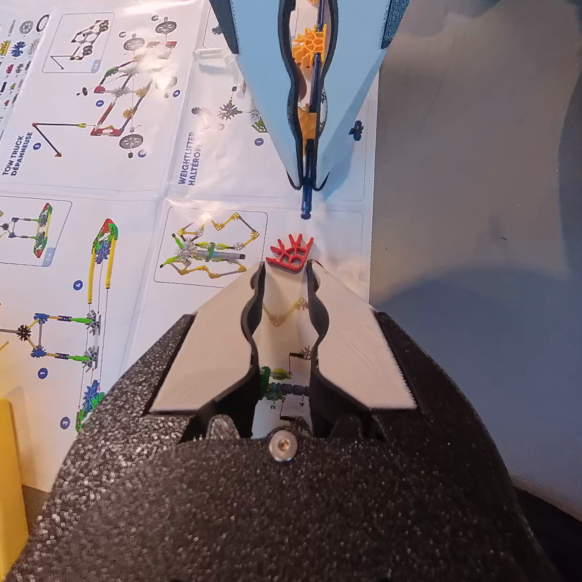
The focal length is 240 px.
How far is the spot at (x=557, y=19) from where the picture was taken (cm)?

17.5cm

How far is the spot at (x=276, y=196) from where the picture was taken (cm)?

16.7cm

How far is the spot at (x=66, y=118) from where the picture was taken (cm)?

19.7cm

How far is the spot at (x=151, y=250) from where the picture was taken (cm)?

16.7cm

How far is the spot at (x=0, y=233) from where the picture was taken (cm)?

17.8cm

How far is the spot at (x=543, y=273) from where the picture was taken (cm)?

14.1cm

